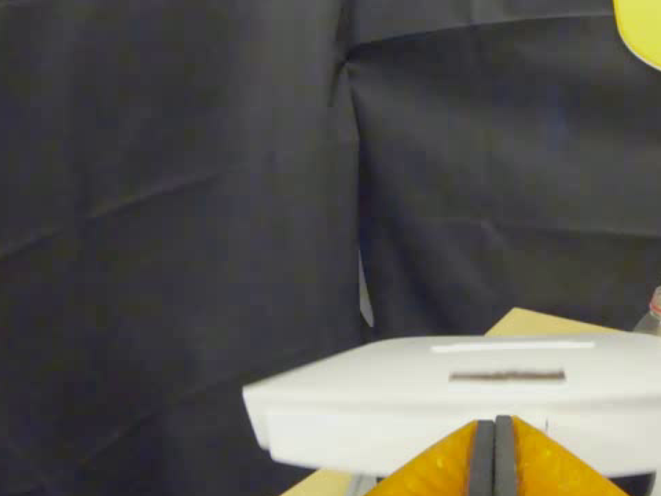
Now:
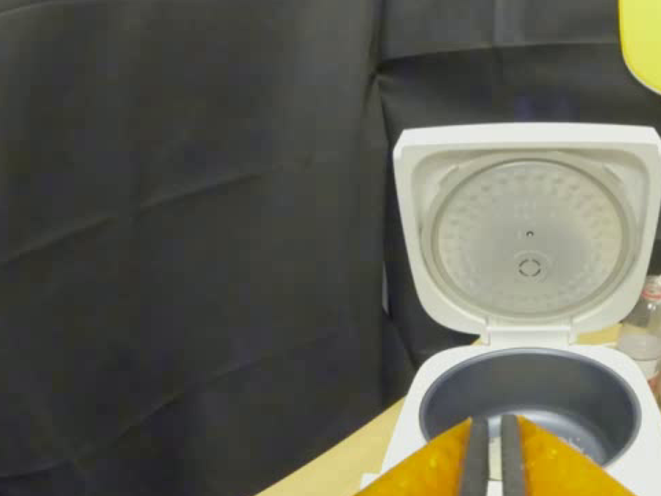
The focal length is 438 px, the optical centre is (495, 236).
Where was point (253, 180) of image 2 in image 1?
[212, 182]
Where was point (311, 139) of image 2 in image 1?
[275, 135]
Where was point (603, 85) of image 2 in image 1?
[596, 65]
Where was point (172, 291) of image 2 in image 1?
[130, 308]
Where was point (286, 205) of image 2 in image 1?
[250, 208]
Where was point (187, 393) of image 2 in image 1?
[156, 415]
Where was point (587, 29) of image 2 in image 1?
[576, 2]
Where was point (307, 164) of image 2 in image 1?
[271, 162]
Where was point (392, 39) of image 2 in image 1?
[361, 23]
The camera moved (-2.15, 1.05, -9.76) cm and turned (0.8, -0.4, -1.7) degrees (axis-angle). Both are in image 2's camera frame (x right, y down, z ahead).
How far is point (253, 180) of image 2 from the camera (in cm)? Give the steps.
Same point in image 1: (212, 182)
Lens distortion: too large to triangulate
Depth by eye ≈ 75.1 cm
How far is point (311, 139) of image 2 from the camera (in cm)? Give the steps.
Same point in image 1: (275, 135)
Lens distortion: too large to triangulate
Depth by eye ≈ 84.6 cm
